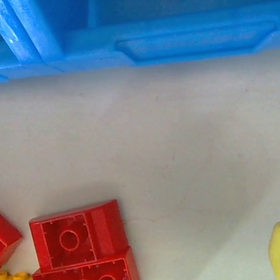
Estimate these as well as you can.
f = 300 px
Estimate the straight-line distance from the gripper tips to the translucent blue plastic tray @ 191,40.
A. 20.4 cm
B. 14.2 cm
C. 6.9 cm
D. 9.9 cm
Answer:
D.
